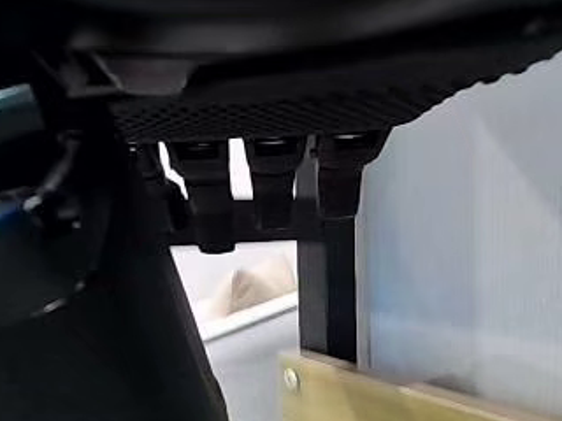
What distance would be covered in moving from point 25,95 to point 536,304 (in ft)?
0.563

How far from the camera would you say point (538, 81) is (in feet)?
0.588

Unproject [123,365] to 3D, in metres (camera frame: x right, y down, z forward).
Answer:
(-0.018, 0.018, 0.059)

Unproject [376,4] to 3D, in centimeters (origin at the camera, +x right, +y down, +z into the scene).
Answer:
(0.8, -1.9, 5.2)

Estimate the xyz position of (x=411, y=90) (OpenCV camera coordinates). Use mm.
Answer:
(16, -15, 70)

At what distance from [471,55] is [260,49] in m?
0.022

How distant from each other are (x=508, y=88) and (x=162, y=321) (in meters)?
0.160

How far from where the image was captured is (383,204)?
0.232 metres

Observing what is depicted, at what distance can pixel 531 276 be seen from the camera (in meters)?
0.181

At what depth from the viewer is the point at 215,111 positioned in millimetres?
72

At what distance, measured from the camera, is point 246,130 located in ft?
0.270

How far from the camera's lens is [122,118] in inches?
2.65

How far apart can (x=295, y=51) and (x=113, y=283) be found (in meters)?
0.031

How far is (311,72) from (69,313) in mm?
37

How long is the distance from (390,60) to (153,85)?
0.084ft

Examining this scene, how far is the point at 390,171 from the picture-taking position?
0.229 metres

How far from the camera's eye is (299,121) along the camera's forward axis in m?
0.081

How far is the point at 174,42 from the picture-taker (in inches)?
2.12
